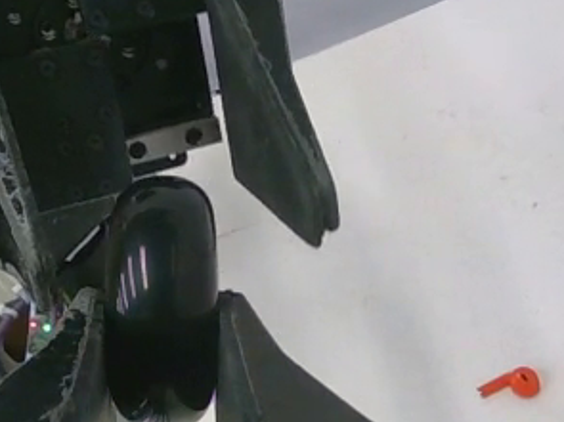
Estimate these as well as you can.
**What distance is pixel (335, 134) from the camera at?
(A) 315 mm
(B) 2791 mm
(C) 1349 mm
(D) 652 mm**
(D) 652 mm

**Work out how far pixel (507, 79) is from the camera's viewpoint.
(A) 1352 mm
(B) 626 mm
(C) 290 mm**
(B) 626 mm

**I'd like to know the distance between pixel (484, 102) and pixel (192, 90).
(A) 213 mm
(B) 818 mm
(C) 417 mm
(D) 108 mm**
(C) 417 mm

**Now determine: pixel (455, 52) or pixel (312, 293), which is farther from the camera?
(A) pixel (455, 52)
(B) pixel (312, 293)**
(A) pixel (455, 52)

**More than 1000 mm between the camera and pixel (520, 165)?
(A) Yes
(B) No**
(B) No

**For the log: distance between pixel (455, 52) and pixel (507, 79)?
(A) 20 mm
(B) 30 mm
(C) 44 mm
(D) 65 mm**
(D) 65 mm

